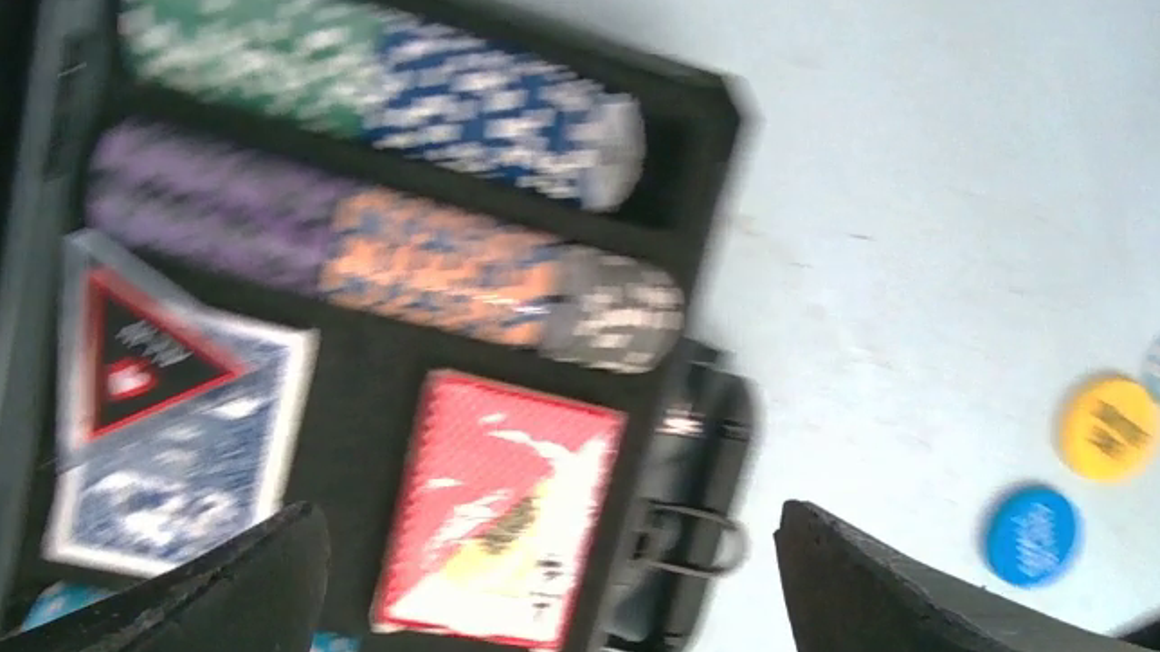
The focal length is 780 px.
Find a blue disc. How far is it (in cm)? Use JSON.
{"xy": [1034, 525], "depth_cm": 37.3}
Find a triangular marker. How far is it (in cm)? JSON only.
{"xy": [154, 362], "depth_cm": 23.4}
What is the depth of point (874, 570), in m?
0.105
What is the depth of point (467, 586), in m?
0.272
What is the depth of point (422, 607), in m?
0.270
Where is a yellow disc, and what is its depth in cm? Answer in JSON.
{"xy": [1114, 416], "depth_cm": 36.9}
